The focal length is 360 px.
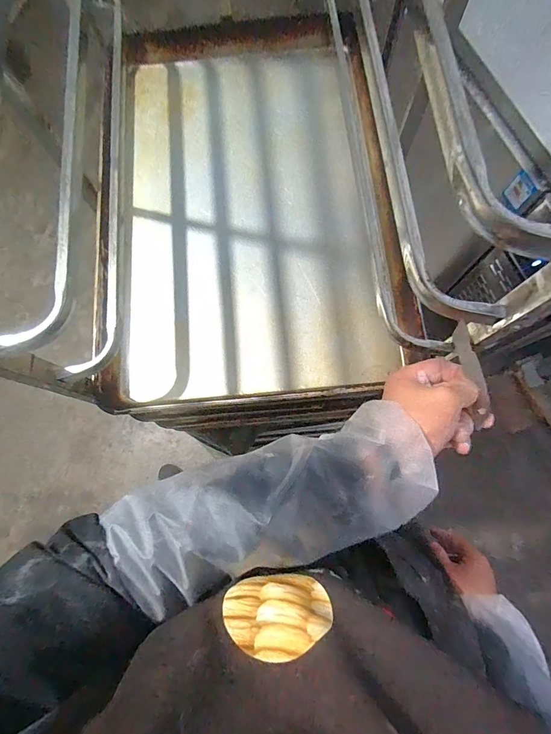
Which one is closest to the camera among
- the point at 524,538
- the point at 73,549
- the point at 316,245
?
the point at 73,549

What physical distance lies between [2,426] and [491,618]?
183.6 centimetres

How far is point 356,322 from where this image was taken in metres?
0.49

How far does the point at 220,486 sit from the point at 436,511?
4.833ft

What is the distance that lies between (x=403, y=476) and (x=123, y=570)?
0.23 metres

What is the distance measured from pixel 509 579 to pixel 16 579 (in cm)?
161.8

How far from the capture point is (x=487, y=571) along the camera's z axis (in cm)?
52.5

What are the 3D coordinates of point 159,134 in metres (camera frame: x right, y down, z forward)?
(-0.183, -0.367, 0.575)

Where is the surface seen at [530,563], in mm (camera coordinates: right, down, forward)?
(926, 711, 1322)

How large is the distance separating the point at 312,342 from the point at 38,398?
148.4 cm

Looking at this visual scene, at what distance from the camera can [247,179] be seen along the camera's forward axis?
551 millimetres

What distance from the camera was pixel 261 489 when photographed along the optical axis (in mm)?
288

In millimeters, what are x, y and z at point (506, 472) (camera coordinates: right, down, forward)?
(912, 416, 1442)

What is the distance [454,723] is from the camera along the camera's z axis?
0.666 feet

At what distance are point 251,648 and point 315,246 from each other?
18.26 inches

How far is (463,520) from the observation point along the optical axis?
144.8cm

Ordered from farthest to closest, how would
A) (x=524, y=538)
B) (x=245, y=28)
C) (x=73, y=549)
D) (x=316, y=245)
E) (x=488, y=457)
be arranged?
1. (x=488, y=457)
2. (x=524, y=538)
3. (x=245, y=28)
4. (x=316, y=245)
5. (x=73, y=549)

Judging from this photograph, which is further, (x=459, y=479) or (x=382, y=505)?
(x=459, y=479)

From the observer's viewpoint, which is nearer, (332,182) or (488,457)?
(332,182)

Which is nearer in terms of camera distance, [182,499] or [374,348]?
[182,499]

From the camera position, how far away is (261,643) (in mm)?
239

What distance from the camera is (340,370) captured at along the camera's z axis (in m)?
0.47

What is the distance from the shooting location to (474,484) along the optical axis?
1.47m
